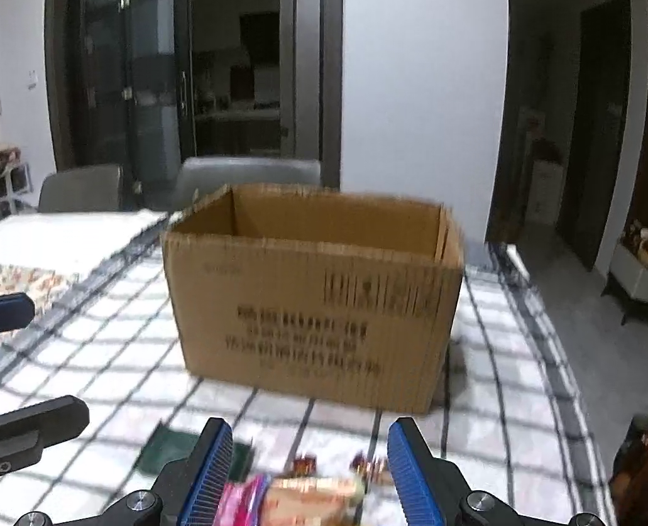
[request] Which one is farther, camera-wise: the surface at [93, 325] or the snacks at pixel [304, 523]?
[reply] the surface at [93, 325]
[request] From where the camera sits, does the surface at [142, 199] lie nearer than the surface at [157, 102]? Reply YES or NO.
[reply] NO
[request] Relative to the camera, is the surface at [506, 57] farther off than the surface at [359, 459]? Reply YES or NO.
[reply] YES
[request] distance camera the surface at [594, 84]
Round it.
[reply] roughly 232 centimetres
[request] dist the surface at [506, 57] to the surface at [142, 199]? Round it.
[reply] roughly 180 centimetres
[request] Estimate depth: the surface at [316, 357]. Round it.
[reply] roughly 31 centimetres
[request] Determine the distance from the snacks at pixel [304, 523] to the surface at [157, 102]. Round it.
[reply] roughly 188 centimetres
